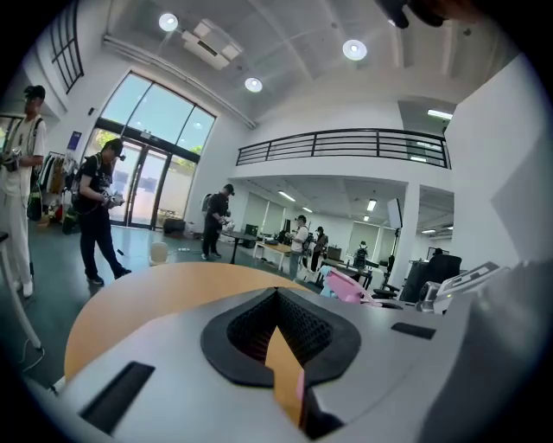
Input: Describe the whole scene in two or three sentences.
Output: This is a fisheye view of a bright, high-ceilinged indoor space with a railed upper level and tall glass doors. Several people stand around the room, some wearing caps and holding equipment. A wooden table with a curved edge is in the foreground, behind the pale gripper.
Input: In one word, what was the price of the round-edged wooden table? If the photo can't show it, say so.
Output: Unknown
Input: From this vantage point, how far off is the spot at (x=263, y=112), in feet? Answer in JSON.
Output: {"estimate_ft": 12.2}
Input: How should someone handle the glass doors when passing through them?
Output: Open them gently by the handle.
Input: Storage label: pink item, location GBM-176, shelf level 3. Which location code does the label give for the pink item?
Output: Location GBM-176
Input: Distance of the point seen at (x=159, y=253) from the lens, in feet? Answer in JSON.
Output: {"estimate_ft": 3.2}
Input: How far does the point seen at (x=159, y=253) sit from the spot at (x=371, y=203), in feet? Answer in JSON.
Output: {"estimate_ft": 13.3}
